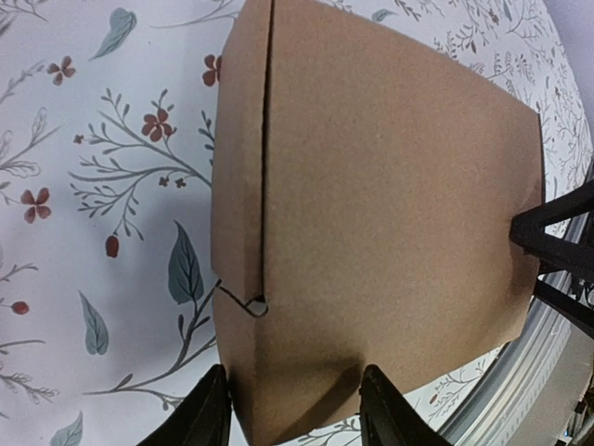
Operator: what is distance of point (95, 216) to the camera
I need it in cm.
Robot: 10.4 centimeters
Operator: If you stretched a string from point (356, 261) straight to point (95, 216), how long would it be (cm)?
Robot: 9.6 centimeters
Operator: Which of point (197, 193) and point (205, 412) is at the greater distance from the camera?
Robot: Point (197, 193)
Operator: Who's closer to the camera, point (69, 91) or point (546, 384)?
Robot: Point (69, 91)
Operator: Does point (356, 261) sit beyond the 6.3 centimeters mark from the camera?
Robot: Yep
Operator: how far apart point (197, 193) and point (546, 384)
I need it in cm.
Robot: 47.7 centimeters
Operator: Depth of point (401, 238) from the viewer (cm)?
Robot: 9.8 centimeters
